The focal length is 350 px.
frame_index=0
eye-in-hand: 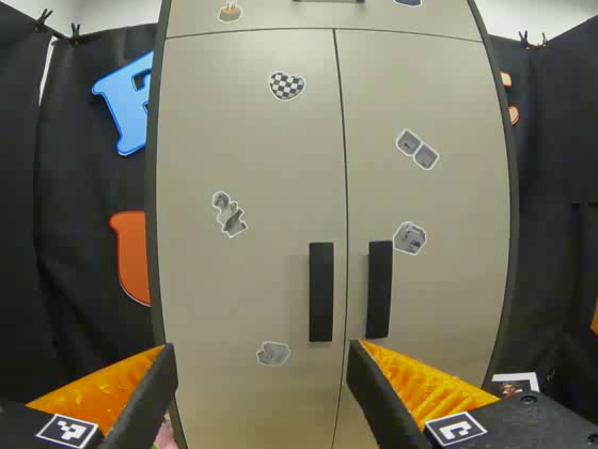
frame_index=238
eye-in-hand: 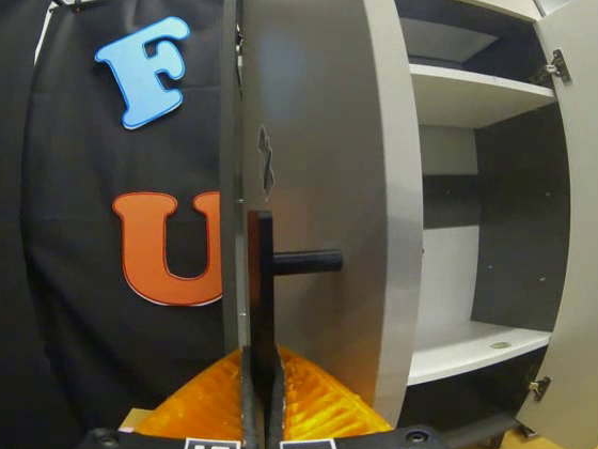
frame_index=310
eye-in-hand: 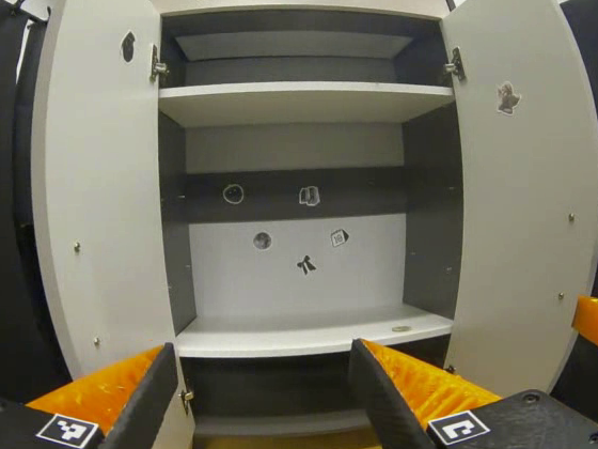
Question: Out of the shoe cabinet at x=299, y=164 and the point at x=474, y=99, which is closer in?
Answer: the point at x=474, y=99

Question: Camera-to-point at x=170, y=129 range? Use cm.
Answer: 55.3 centimeters

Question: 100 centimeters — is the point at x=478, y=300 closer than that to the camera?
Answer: yep

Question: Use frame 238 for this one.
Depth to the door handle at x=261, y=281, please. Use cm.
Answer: 12.2 centimeters

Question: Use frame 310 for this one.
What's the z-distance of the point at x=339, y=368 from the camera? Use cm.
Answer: 75.7 centimeters

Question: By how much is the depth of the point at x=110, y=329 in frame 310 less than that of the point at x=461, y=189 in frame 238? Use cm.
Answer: 39.9 centimeters

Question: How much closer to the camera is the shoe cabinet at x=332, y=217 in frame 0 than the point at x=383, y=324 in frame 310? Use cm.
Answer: 20.1 centimeters

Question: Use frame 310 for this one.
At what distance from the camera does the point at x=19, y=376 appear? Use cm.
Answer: 63.4 centimeters

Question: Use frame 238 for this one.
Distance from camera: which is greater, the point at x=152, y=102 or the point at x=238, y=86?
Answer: the point at x=152, y=102

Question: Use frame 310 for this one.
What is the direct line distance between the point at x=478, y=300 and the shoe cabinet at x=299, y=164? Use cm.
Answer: 48.8 centimeters

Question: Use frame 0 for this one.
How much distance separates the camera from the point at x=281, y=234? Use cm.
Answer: 42.2 centimeters

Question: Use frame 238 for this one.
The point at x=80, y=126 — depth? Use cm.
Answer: 71.5 centimeters

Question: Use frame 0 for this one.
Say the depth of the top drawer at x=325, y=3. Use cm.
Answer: 41.2 centimeters

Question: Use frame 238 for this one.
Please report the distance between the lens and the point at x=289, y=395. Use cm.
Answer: 10.5 centimeters

